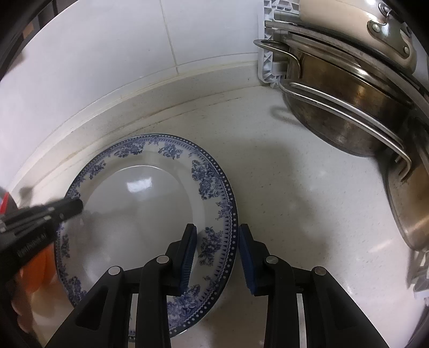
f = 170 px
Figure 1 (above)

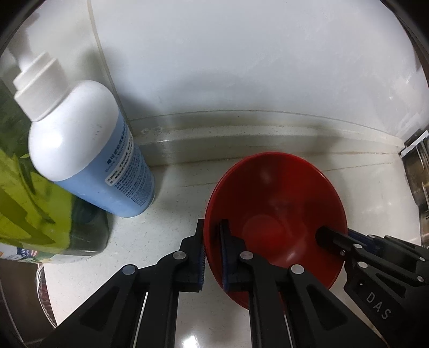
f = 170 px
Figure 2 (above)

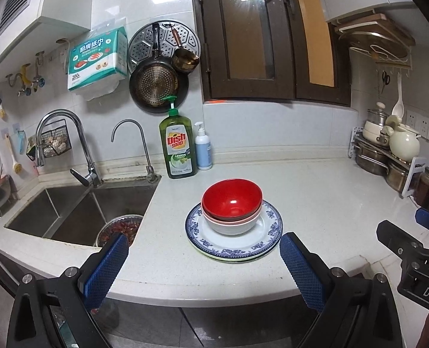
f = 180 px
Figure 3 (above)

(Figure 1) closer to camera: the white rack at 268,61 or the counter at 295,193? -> The counter.
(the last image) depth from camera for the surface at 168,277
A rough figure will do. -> Roughly 283 mm.
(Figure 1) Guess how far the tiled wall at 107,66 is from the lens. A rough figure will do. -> Roughly 143 mm.
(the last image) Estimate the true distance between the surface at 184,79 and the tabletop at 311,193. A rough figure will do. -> Roughly 549 mm.
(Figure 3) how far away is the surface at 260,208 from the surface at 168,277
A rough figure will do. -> Roughly 212 mm.
